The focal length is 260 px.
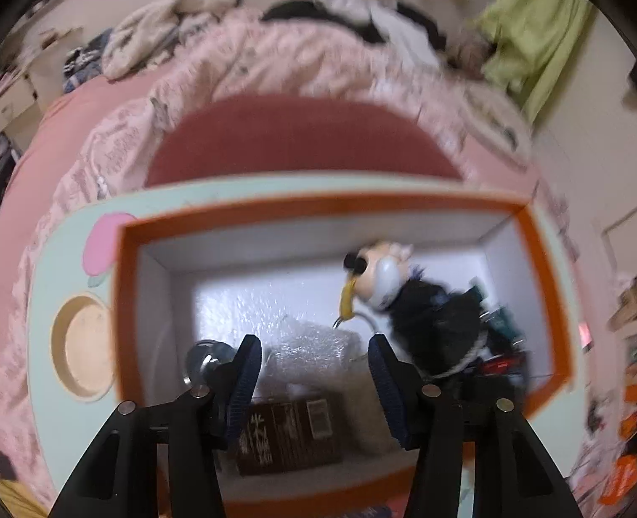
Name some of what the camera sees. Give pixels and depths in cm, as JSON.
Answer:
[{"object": "blurred doll", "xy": [415, 299], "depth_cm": 12.6}]

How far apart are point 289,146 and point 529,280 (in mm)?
212

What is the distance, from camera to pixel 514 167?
54.8 centimetres

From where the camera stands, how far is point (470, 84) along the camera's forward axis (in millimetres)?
577

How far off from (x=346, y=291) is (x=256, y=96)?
0.215m

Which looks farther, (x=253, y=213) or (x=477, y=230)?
(x=477, y=230)

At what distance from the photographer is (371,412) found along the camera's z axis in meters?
0.124

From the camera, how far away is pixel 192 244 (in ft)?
0.393

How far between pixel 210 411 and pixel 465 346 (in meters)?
0.115

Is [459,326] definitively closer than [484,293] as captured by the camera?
Yes

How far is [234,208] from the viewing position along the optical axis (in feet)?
0.343

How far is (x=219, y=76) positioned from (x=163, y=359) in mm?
411

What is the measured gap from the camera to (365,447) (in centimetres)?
11.3

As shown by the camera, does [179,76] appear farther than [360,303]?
Yes

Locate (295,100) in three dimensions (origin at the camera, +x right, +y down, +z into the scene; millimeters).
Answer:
(-22, -160, 225)

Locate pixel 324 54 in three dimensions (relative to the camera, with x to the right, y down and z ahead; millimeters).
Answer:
(11, -333, 324)

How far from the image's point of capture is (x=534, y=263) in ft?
0.440

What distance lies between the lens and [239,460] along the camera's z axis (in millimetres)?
97
